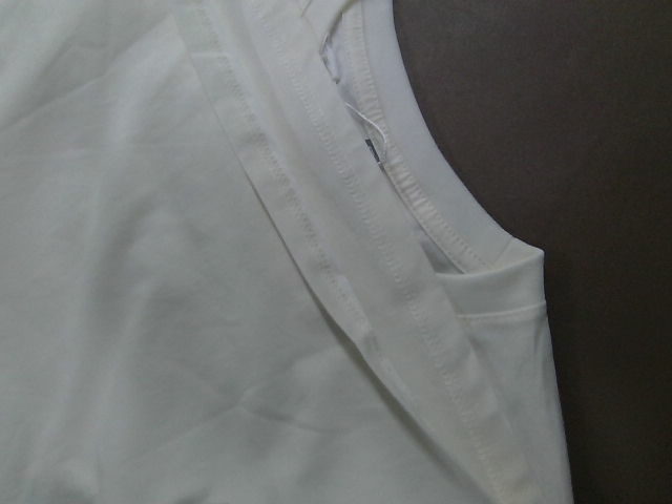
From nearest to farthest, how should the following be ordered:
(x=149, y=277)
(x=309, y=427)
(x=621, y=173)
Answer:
(x=621, y=173)
(x=309, y=427)
(x=149, y=277)

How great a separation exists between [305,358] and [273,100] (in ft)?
0.452

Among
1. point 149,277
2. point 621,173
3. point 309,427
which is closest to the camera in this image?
point 621,173

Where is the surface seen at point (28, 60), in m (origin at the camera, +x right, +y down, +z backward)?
(-0.198, -0.122, -0.311)

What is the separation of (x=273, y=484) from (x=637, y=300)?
0.195 meters

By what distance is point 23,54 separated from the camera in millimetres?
313

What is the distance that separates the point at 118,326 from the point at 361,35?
210 millimetres

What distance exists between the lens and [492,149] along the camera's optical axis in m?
0.234

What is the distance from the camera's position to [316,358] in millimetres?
247

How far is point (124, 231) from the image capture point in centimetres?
28.2

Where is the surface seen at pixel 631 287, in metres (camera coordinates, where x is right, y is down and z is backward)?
(0.130, 0.016, -0.215)

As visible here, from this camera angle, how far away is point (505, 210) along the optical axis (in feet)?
0.757

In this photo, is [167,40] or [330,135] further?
[167,40]

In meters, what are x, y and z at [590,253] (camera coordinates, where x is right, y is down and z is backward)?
(0.115, 0.001, -0.220)

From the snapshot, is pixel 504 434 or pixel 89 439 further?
pixel 89 439

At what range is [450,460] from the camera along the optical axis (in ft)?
0.743

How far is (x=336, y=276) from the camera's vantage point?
0.247 metres

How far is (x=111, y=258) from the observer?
283 millimetres

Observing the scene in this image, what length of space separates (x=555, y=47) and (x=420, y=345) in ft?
0.510

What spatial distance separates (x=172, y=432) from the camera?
0.871ft

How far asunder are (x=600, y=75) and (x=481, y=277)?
10.8 centimetres

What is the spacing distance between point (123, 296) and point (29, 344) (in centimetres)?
7.3
